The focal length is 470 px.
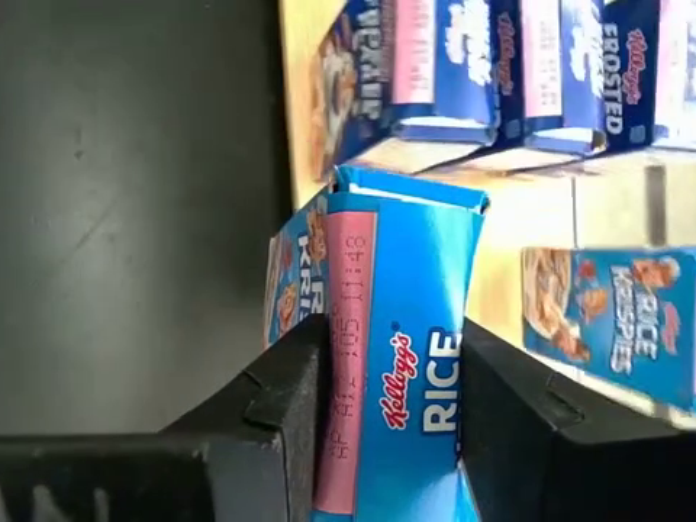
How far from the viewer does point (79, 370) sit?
28.8 cm

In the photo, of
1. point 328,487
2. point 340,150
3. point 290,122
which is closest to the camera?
point 328,487

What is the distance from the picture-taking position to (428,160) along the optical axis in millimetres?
206

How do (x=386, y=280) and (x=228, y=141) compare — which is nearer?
(x=386, y=280)

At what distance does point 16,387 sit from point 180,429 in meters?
0.28

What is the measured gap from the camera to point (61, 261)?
0.28m

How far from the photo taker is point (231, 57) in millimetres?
306

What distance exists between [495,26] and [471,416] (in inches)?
6.22

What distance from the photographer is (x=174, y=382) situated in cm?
30.5

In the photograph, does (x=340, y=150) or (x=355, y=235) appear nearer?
(x=355, y=235)

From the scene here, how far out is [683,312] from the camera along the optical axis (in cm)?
21.7

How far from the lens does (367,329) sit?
87 mm

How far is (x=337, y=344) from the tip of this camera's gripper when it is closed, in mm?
24

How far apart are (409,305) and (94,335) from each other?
0.27 m

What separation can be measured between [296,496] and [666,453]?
0.166ft

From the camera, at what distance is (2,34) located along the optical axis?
0.27 meters

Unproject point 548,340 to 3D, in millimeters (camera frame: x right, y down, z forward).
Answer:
(127, 50, 297)

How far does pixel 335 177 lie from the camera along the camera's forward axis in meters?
0.09

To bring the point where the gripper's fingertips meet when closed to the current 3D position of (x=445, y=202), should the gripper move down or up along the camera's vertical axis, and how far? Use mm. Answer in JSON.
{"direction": "up", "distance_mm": 30}

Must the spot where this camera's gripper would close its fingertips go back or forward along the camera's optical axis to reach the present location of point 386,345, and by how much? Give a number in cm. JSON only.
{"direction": "back", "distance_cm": 2.2}

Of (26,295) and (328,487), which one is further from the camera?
(26,295)

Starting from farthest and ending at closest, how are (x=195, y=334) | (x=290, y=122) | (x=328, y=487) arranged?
(x=195, y=334) → (x=290, y=122) → (x=328, y=487)

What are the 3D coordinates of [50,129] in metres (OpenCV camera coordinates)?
(-0.177, -0.078, 0.278)

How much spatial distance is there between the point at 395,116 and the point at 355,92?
0.05m

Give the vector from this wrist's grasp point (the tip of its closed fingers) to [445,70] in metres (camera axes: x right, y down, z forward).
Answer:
(0.023, -0.084, 0.053)

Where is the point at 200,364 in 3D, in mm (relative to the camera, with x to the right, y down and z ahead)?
(-97, 68, 309)

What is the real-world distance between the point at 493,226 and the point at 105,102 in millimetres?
258
